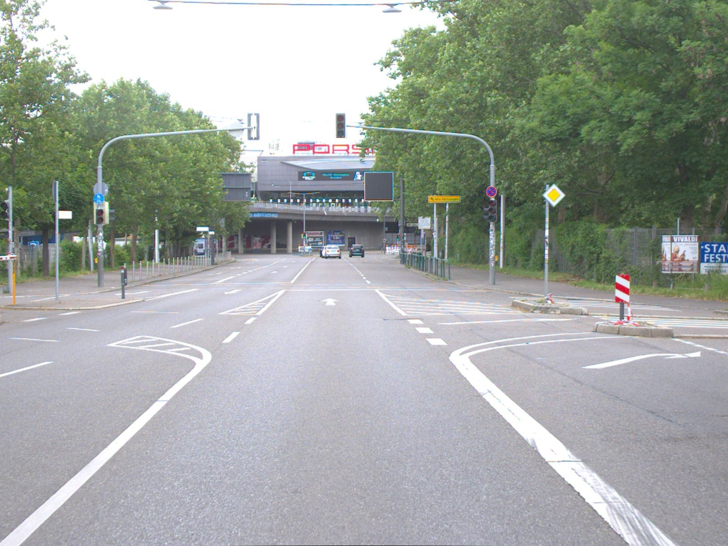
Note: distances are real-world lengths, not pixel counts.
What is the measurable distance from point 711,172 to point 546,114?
11.4 m

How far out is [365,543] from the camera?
804cm

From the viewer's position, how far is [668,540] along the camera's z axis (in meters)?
8.11

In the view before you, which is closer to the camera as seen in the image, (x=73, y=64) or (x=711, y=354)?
(x=711, y=354)

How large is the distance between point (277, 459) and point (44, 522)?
278cm

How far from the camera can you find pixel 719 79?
4650cm

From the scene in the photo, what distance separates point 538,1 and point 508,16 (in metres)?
1.78

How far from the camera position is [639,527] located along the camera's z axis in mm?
8482

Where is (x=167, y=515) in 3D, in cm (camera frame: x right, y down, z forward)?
(-112, 137, 887)

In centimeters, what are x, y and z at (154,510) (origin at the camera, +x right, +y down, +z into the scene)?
(-120, 135, 896)

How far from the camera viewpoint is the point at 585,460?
1107 centimetres

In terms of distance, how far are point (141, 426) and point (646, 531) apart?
5575mm

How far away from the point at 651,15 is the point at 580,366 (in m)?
30.0

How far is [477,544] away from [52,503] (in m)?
2.70

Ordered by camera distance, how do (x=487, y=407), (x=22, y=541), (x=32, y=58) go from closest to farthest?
(x=22, y=541), (x=487, y=407), (x=32, y=58)

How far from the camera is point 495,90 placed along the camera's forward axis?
6525cm

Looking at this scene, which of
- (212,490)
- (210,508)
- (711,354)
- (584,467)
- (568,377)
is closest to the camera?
(210,508)

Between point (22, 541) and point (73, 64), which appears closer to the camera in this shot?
point (22, 541)

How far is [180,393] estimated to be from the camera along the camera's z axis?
1568cm

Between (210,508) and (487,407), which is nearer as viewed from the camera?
(210,508)

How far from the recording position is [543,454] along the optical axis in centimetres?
1144

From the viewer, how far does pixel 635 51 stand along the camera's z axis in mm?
49593

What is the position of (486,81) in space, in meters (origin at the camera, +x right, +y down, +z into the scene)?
(5.18, -8.07, 65.97)
